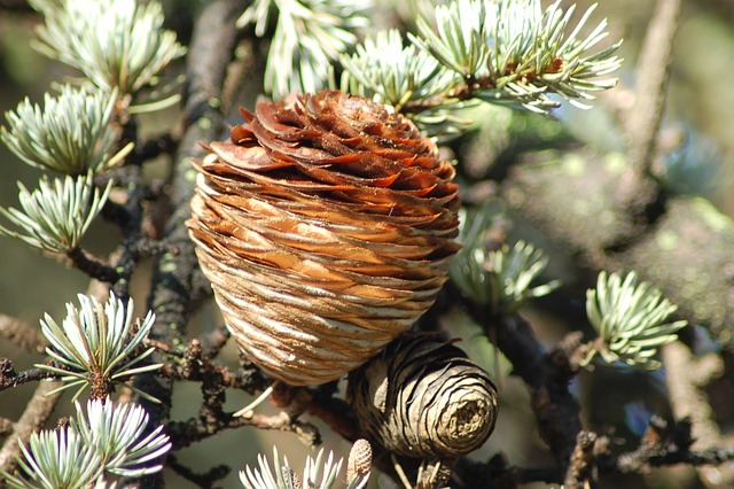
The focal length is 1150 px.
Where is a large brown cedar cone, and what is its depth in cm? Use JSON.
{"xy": [323, 231], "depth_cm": 24.1}
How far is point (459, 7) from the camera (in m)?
0.273
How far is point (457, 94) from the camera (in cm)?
28.8
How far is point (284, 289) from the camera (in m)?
0.242
